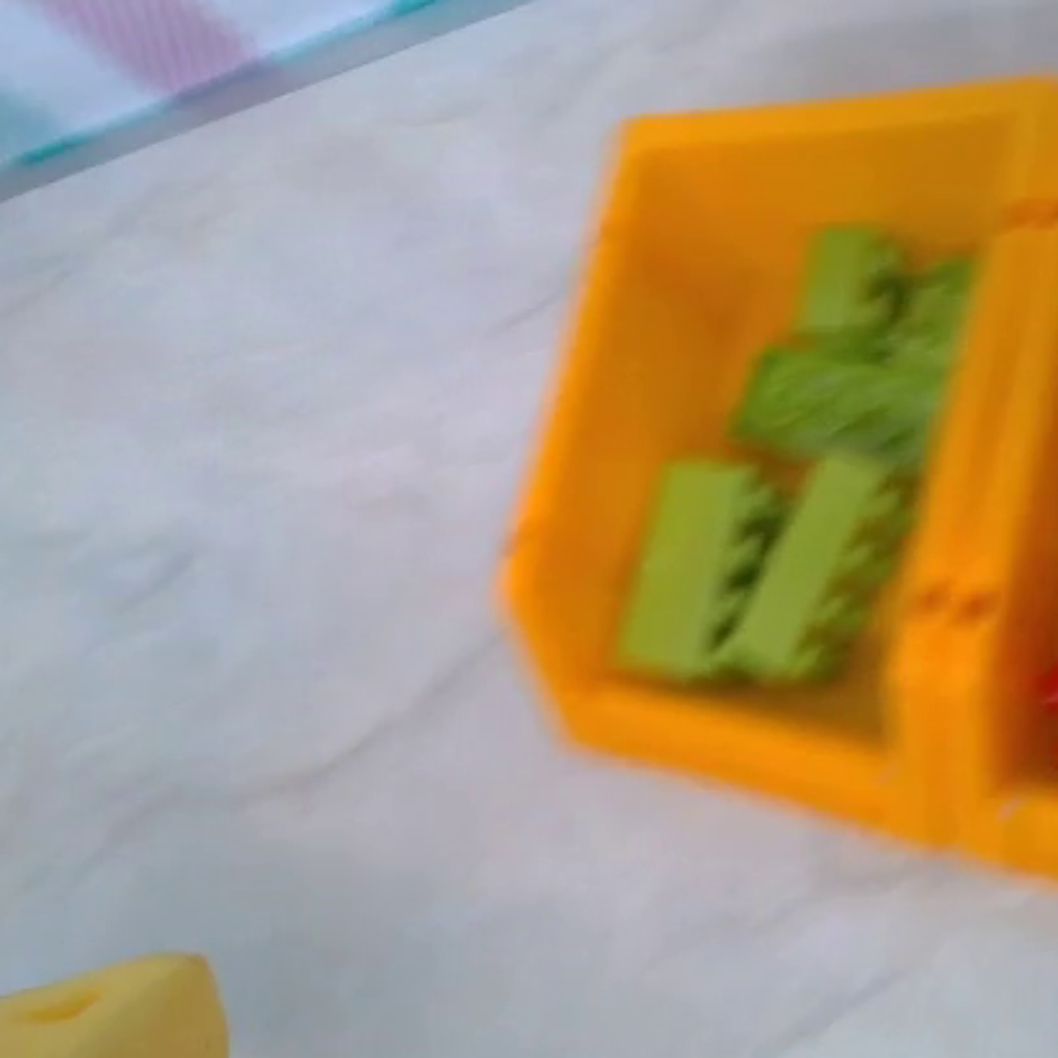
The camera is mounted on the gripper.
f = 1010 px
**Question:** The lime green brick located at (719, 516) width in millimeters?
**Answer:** The lime green brick located at (719, 516): about 34 mm.

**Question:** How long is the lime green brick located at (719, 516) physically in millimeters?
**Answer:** around 65 mm

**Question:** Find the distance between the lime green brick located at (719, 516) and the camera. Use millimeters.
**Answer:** It's roughly 297 mm from the lens.

